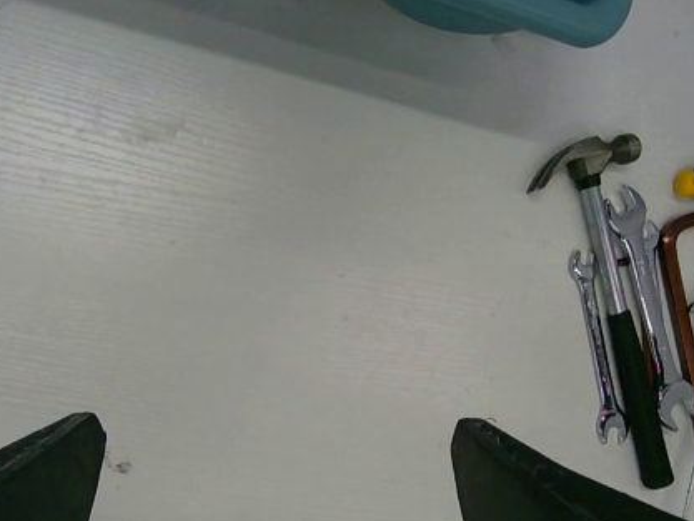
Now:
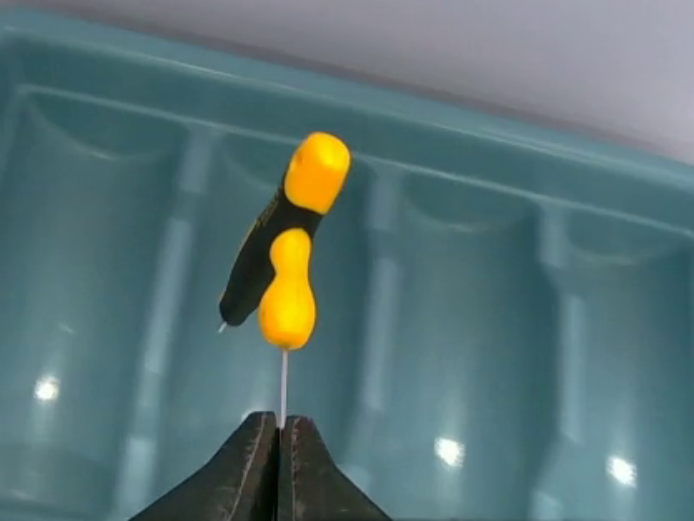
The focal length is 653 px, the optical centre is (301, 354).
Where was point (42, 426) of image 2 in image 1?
out of view
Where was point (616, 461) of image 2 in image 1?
out of view
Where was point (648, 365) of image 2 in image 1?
out of view
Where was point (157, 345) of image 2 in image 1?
out of view
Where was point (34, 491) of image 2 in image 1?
out of view
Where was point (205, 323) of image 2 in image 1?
out of view
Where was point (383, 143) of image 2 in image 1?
out of view
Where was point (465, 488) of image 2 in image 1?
out of view
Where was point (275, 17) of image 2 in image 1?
out of view
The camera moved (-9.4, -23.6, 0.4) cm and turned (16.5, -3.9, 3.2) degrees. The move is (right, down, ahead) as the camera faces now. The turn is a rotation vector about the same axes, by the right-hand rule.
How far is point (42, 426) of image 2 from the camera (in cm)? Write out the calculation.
In image 1: out of view, so can't triangulate
Depth ≈ 36.7 cm
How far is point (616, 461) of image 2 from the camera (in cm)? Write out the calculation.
In image 1: out of view, so can't triangulate
Depth ≈ 43.8 cm
